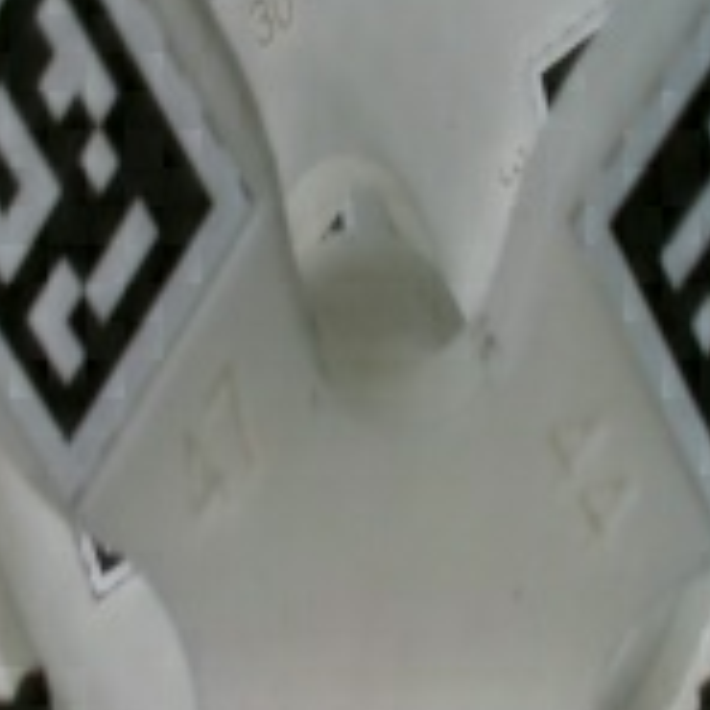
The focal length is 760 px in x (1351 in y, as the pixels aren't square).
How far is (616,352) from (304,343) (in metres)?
0.026

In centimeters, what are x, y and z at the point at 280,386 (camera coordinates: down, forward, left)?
(0.1, 6.2, 0.6)

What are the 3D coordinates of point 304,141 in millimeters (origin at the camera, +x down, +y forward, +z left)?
(-28, 175, 12)

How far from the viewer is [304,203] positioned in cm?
17.4

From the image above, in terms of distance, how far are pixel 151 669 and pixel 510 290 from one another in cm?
15.5

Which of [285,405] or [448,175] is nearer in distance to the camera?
[285,405]

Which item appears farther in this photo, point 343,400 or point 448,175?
point 448,175

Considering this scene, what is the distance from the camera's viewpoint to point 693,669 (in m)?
0.192

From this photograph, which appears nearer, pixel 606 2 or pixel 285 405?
pixel 285 405

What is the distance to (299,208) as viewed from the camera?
0.174 metres

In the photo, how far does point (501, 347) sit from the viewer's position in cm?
6.3

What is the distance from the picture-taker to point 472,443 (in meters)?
0.064

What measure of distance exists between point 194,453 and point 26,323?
1.5 centimetres

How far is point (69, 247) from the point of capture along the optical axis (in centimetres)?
5.9

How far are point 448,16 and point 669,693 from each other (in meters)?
0.110

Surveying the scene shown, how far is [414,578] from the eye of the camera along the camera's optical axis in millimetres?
67

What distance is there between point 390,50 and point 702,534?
112mm

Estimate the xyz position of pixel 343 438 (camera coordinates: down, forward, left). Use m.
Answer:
(0.004, 0.064, 0.001)

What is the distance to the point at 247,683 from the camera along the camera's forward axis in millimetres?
67

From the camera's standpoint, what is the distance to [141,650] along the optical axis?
19.5 cm

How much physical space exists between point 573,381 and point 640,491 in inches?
0.42
